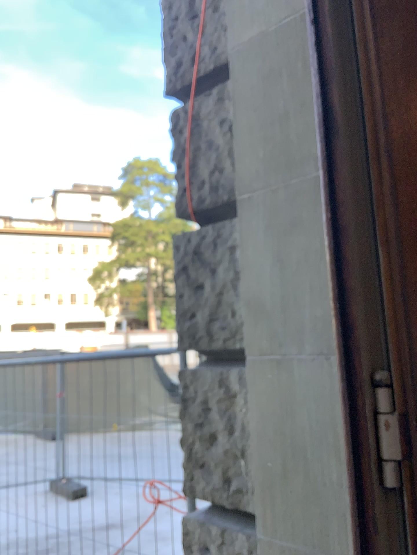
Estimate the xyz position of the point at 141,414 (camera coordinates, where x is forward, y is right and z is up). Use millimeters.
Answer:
(2254, -317, -683)

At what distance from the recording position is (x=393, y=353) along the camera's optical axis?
0.99m

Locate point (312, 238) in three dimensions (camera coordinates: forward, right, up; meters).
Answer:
(1.32, 0.29, 0.09)

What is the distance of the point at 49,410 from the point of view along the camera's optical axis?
265cm

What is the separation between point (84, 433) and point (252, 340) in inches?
55.7

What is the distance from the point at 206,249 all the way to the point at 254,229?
0.27m

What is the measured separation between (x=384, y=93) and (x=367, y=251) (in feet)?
1.14

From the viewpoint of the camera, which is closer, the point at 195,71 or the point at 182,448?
the point at 182,448

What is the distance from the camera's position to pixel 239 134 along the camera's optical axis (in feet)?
5.07

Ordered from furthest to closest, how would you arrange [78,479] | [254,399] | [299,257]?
[78,479], [254,399], [299,257]

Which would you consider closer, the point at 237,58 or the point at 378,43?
the point at 378,43

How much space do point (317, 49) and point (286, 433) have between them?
101 cm

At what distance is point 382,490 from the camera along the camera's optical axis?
0.96m

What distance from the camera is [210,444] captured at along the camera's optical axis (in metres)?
1.61

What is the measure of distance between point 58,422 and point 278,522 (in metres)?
1.59

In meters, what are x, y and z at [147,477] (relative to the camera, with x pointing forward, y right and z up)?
(2.17, -0.28, -0.95)

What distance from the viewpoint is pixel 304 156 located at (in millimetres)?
1370

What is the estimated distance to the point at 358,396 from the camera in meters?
0.98

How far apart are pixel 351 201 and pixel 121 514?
1.90 meters

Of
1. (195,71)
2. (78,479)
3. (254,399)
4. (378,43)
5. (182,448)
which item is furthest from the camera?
(78,479)

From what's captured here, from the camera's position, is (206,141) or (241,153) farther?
(206,141)

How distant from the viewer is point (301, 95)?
140 cm

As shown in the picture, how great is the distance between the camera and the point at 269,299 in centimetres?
139
